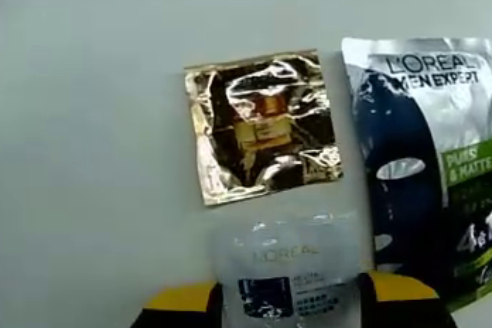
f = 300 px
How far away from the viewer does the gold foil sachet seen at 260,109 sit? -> 5.3 inches.
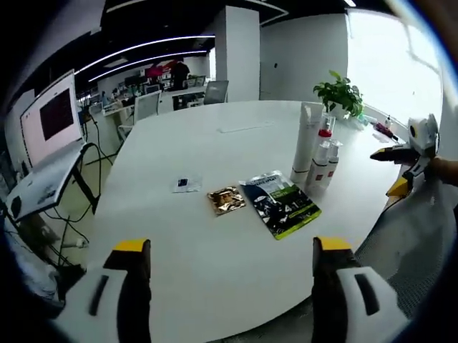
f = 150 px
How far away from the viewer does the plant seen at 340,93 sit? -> 27.6 inches.
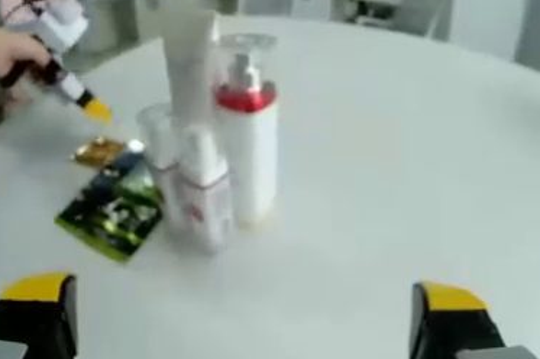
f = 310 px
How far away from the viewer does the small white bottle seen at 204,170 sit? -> 8.0 inches.
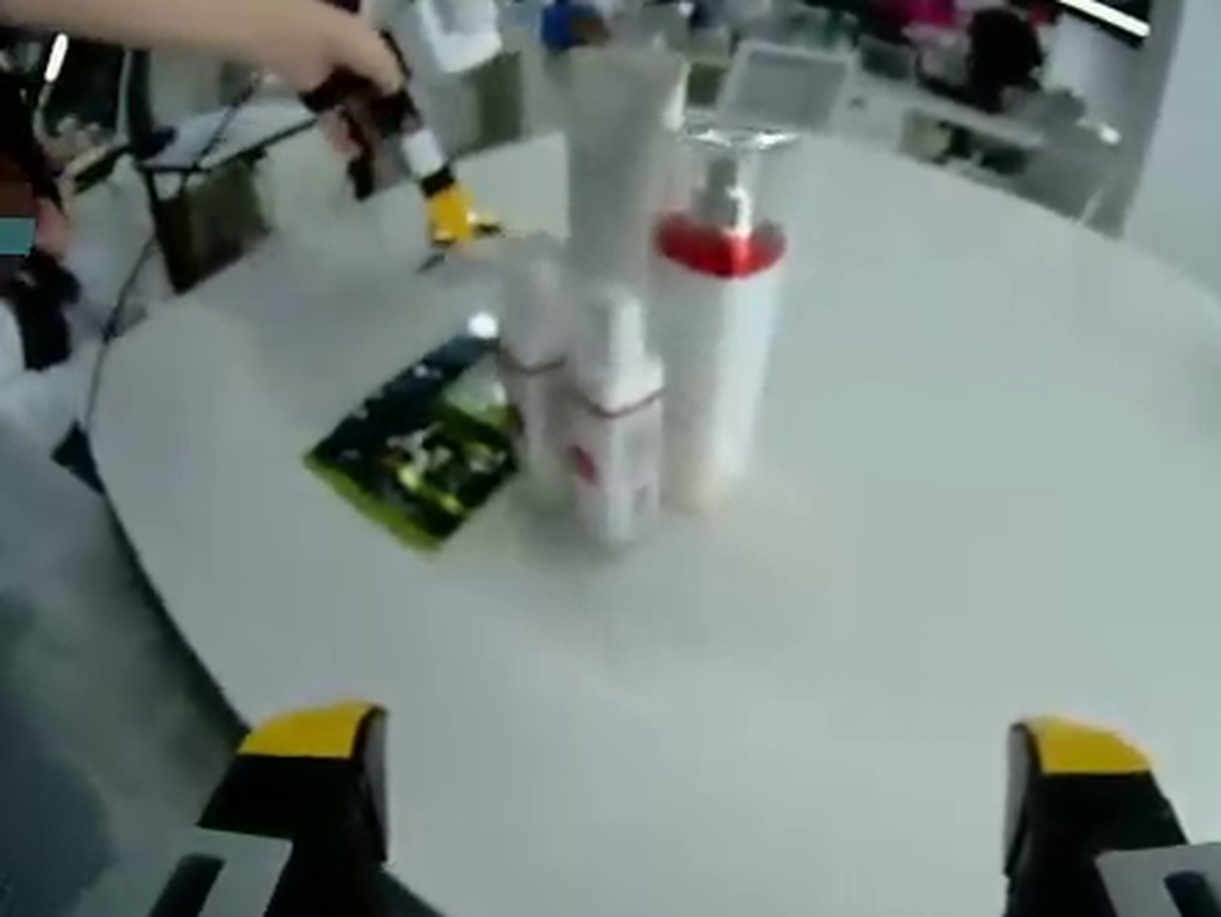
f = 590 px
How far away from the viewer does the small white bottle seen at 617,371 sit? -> 7.4 inches.
